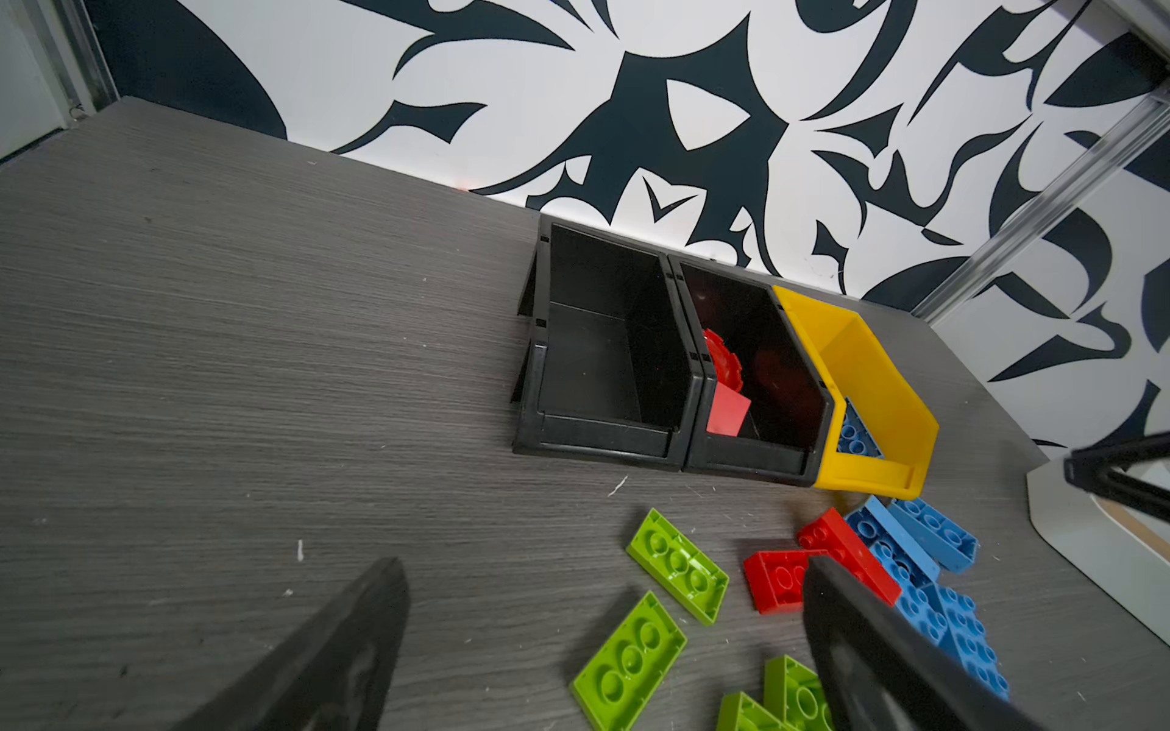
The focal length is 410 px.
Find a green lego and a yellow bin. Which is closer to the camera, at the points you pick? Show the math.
Green lego: at (660, 546), depth ≈ 27.1 cm
Yellow bin: at (859, 374), depth ≈ 43.0 cm
Comparison: 27.1 < 43.0
Closer to the camera: green lego
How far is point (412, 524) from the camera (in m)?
0.235
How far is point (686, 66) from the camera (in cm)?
46.8
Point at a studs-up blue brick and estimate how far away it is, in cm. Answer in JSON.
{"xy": [952, 546], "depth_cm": 34.3}
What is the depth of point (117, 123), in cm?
35.4
